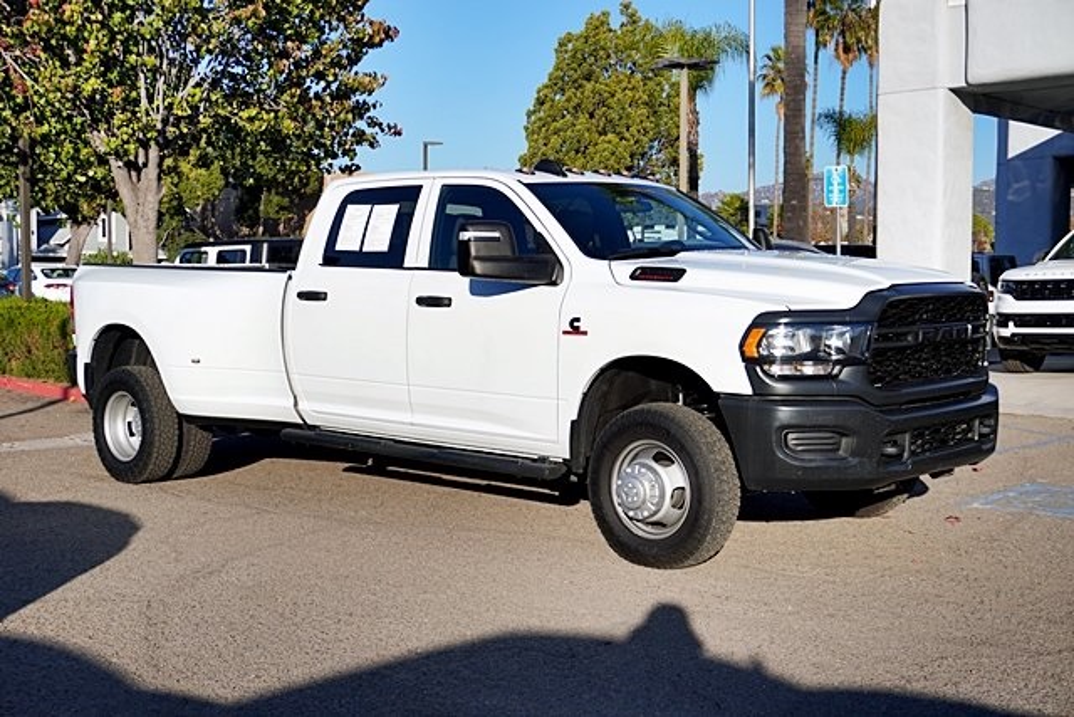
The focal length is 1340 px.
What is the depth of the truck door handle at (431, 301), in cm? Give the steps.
Edge pixels: (414, 301), (452, 301)
Real size ≈ 20.4 cm
Size in pixels = 452 - 414 = 38 px
Distance = focal length * real size / size in pixels = 1340 * 20.4 / 38 = 719.4 cm
